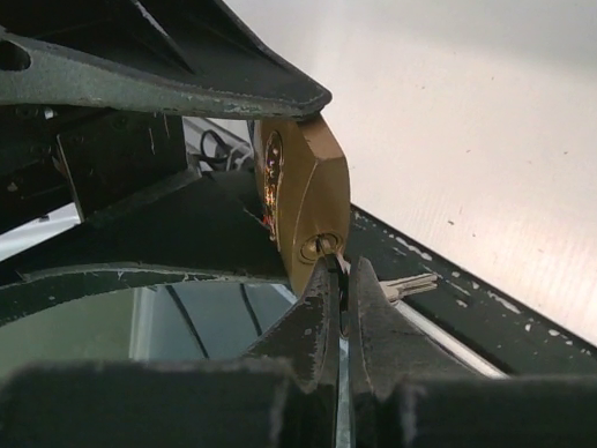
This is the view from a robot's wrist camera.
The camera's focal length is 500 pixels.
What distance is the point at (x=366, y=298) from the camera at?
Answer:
About 4 inches.
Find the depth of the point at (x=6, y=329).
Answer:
About 31 inches.
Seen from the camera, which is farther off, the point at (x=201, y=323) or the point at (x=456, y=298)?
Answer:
The point at (x=201, y=323).
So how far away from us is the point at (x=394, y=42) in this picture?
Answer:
About 16 inches.
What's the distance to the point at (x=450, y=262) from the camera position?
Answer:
About 15 inches.
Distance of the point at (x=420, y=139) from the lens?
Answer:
About 15 inches.
